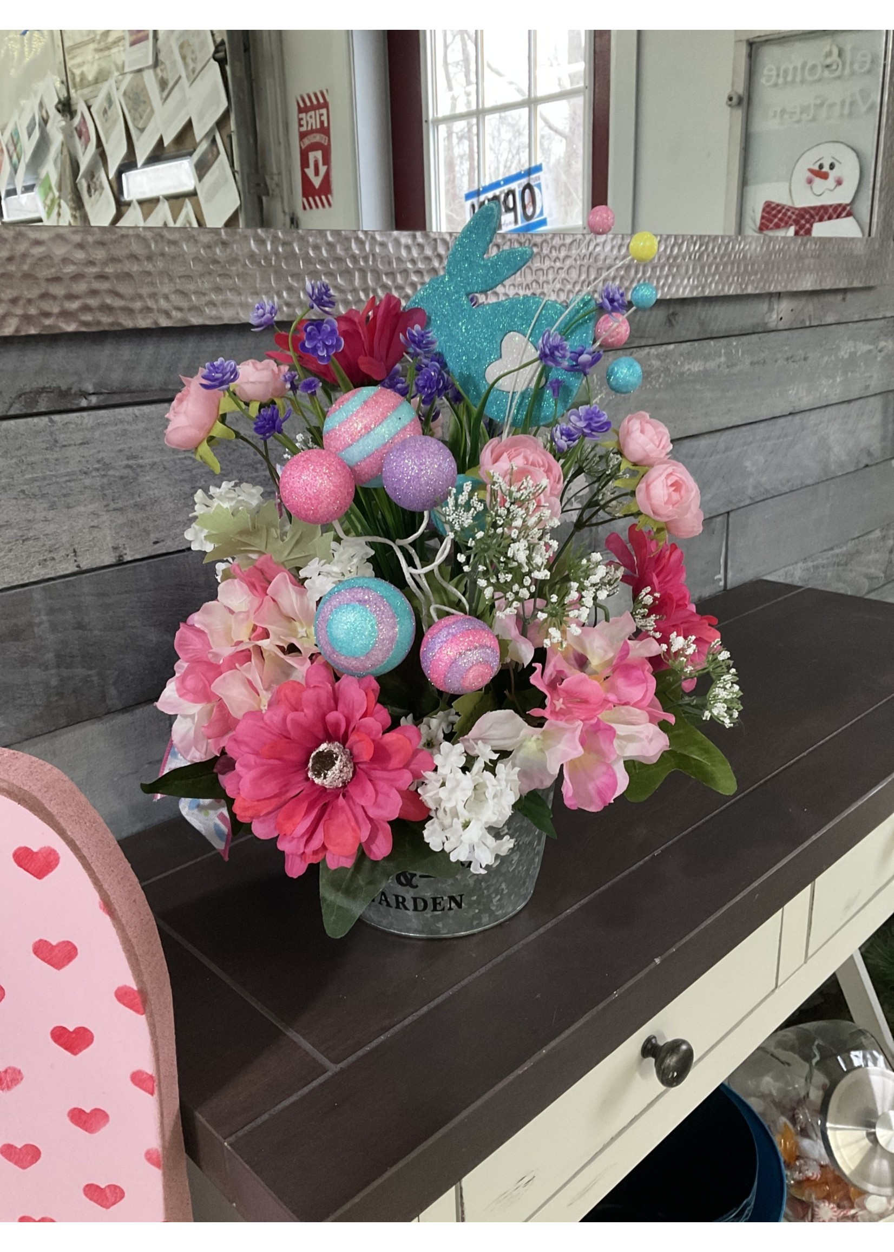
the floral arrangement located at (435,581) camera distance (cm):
88.0
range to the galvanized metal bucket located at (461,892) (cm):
93.9
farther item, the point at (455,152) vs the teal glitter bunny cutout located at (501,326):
point at (455,152)
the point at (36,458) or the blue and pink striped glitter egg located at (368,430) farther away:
point at (36,458)
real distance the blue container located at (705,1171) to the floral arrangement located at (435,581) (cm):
78.3
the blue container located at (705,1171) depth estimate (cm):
135.9
